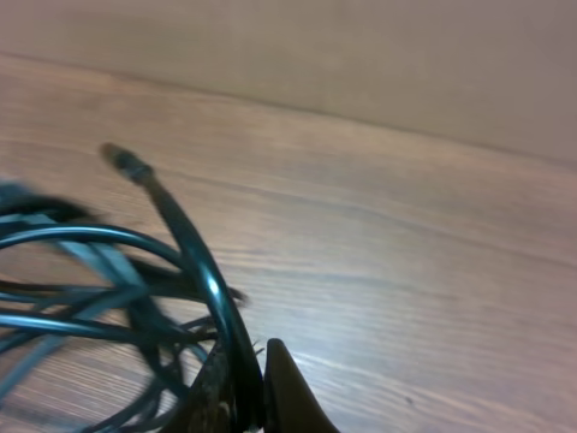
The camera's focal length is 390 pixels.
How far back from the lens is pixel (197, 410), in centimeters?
6.0 centimeters
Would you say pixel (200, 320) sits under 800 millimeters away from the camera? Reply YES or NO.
YES
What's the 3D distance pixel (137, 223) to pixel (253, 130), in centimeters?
23.3 centimeters
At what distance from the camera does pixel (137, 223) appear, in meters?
0.551 meters
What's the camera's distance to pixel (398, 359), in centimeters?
49.6 centimeters
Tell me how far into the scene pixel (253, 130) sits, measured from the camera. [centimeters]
63.1 centimeters
